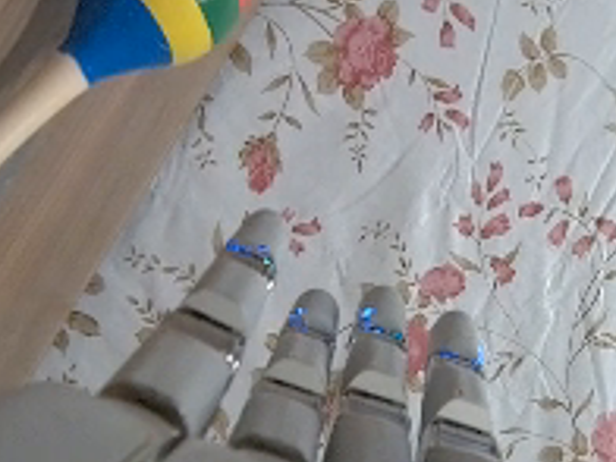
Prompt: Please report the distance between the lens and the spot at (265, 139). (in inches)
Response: 23.8 inches

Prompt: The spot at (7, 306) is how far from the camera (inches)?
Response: 17.5 inches

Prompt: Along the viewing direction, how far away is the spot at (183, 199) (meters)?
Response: 0.603 meters

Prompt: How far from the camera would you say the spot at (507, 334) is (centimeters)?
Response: 60.8 centimeters

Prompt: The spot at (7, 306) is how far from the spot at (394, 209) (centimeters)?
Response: 31.0 centimeters

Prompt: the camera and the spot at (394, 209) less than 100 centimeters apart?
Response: Yes

